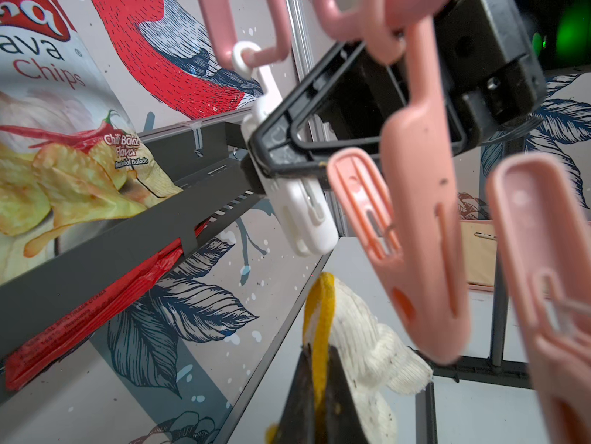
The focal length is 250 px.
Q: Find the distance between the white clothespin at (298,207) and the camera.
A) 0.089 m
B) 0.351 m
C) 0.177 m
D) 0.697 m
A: A) 0.089 m
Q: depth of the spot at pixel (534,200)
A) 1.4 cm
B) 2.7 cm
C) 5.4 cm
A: C) 5.4 cm
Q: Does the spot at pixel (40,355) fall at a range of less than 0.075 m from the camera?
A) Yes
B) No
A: B) No
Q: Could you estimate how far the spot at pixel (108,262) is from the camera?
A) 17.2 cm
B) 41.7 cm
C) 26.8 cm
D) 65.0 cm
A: A) 17.2 cm
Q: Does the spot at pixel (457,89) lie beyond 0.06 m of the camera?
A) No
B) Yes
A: B) Yes
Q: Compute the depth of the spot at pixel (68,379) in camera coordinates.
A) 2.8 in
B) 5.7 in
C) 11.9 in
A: C) 11.9 in
